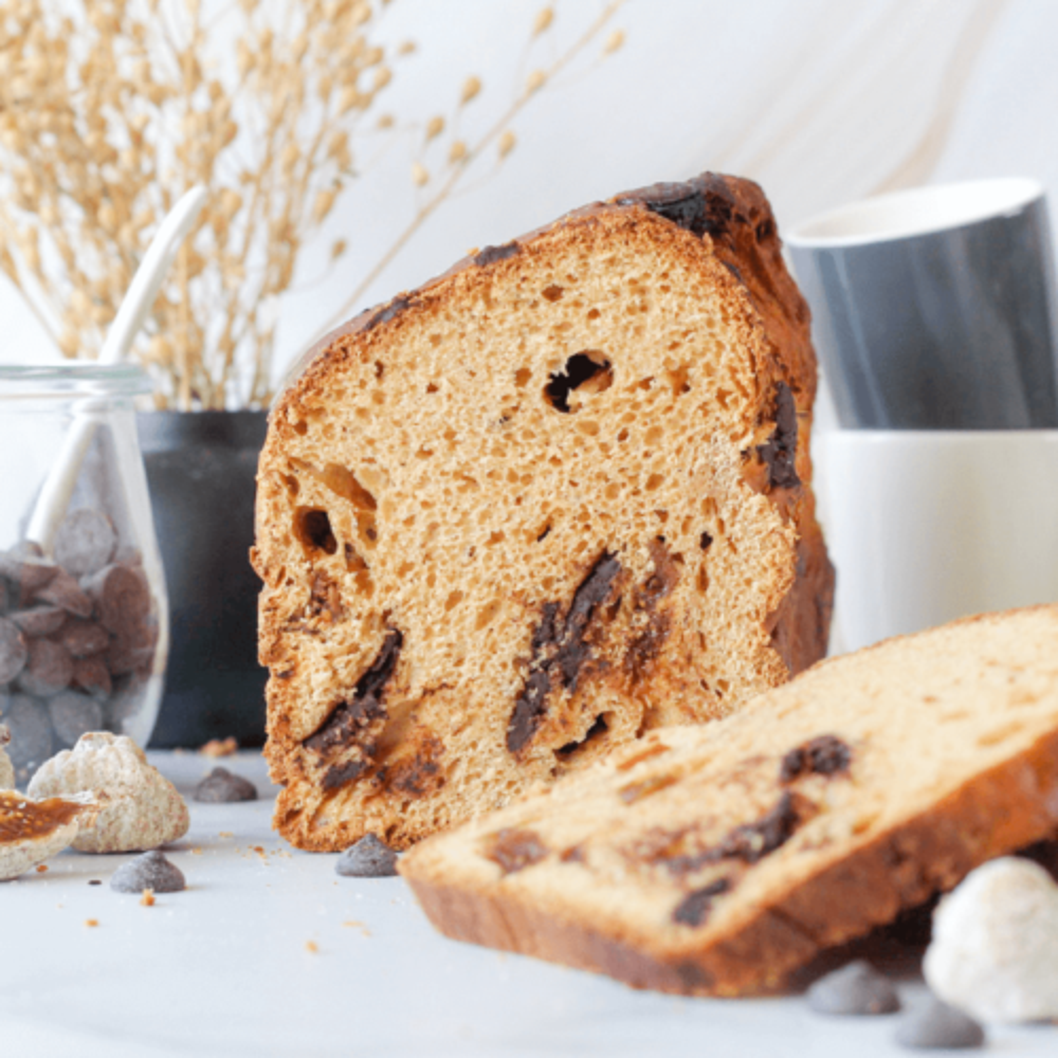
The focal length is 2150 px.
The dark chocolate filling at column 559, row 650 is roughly 1 centimeter across.
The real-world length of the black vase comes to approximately 8 centimeters.
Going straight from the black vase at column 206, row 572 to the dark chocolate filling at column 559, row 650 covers 14 centimeters.
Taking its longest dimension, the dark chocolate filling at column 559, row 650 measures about 5 centimeters.
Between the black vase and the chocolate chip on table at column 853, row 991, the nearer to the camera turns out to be the chocolate chip on table.
